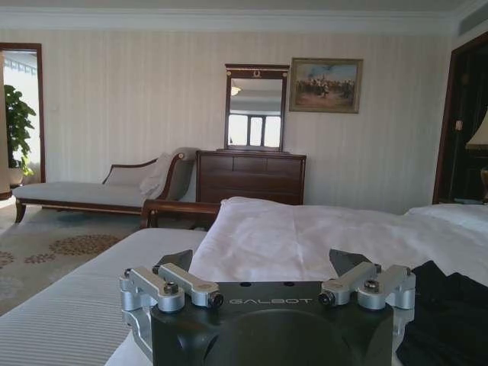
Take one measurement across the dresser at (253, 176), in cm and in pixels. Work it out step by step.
Physical size ≈ 110.2 cm
Edge pixels: (197, 175), (304, 178)
Size in the image = √((304 - 197)² + (178 - 175)²) = 107 px
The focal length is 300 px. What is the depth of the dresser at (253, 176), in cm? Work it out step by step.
Depth = focal length · physical size / size in the image = 300 · 110.2 / 107 = 309.0 cm
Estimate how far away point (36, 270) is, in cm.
202.4
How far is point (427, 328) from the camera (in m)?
0.435
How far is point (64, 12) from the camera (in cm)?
351.2
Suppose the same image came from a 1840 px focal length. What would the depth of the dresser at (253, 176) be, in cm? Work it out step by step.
Depth = focal length · physical size / size in the image = 1840 · 110.2 / 107 = 1895.0 cm
